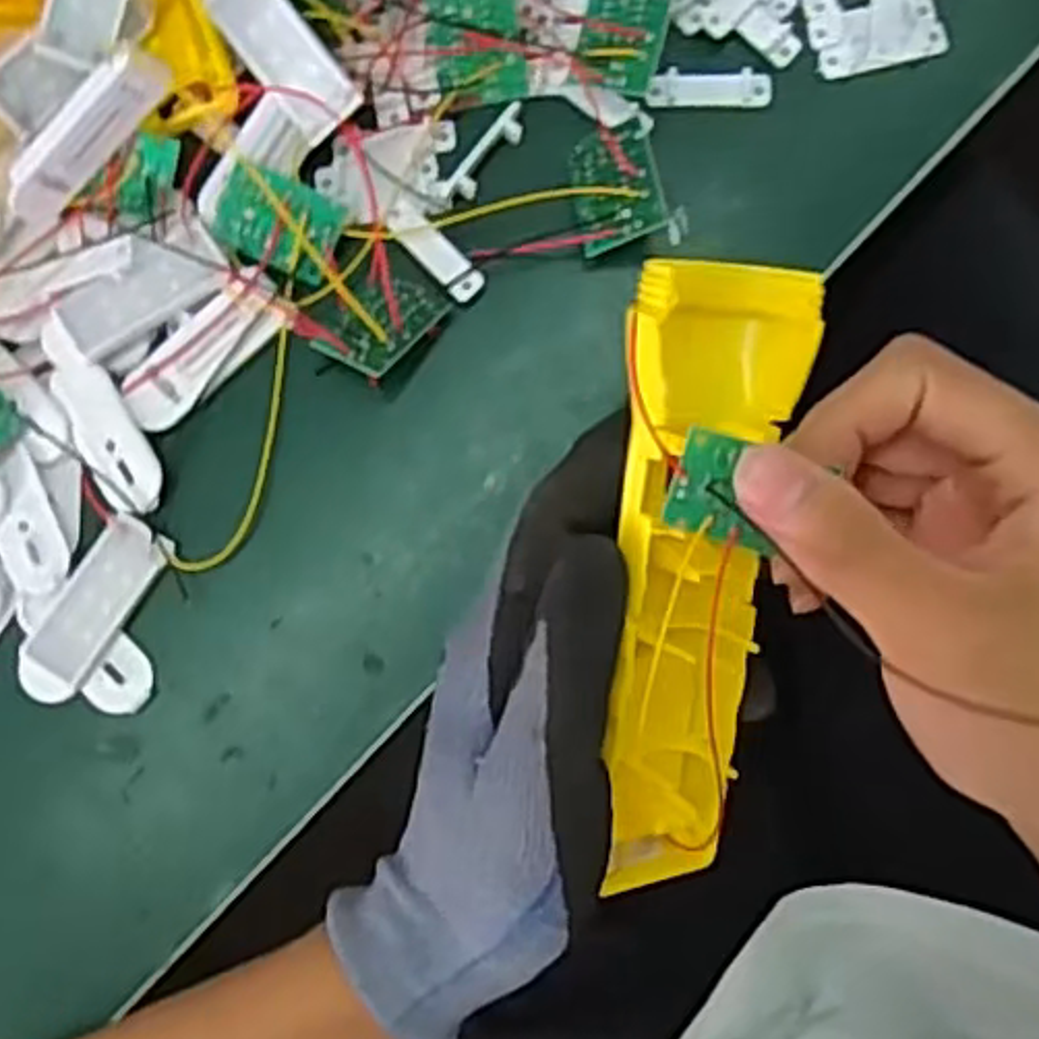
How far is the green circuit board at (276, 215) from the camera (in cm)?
34.4
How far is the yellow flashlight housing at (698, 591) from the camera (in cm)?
29.7
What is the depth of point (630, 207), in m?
0.343
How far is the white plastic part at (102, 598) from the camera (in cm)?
34.8
